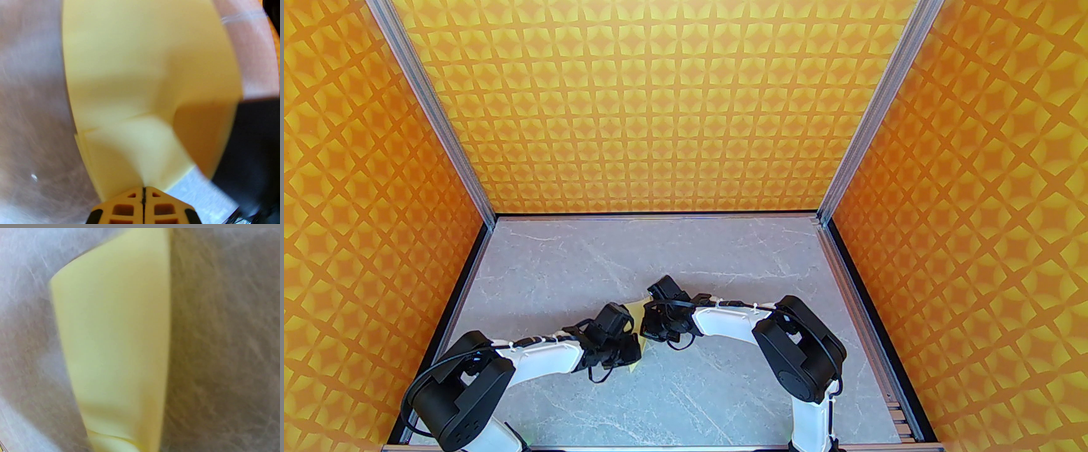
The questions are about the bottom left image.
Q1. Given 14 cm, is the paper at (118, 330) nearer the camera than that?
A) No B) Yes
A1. B

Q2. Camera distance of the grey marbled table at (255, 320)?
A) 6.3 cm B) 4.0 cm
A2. A

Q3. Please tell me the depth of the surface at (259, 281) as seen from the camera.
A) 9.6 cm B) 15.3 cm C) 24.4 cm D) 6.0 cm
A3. D

